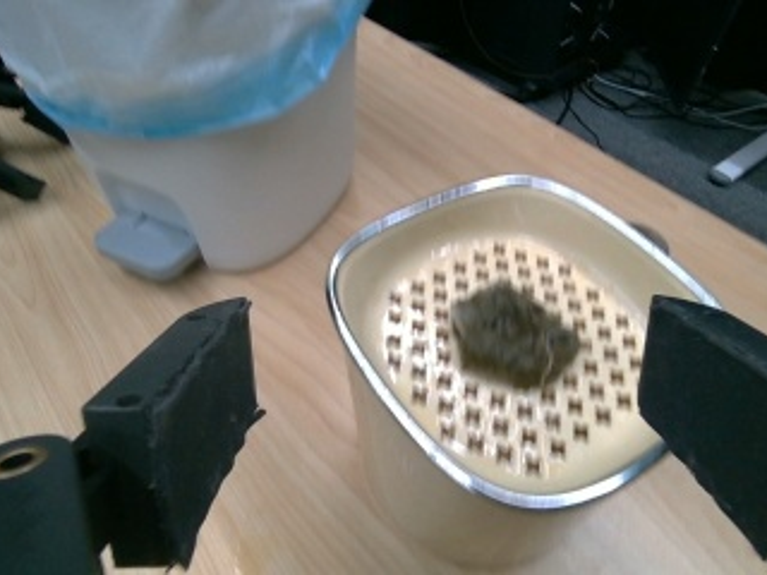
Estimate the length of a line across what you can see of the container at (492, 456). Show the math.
Physical size ≈ 13.8 cm
Opposite edges: (369, 226), (625, 482)
Size in pixels = sqrt((625 - 369)^2 + (482 - 226)^2) = 362 px
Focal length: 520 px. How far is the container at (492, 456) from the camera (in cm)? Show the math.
Depth = focal length * physical size / size in pixels = 520 * 13.8 / 362 = 19.8 cm
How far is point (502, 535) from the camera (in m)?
0.221
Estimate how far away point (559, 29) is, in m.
1.593
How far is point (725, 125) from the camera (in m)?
1.785
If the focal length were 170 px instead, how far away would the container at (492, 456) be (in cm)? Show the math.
Depth = focal length * physical size / size in pixels = 170 * 13.8 / 362 = 6.5 cm
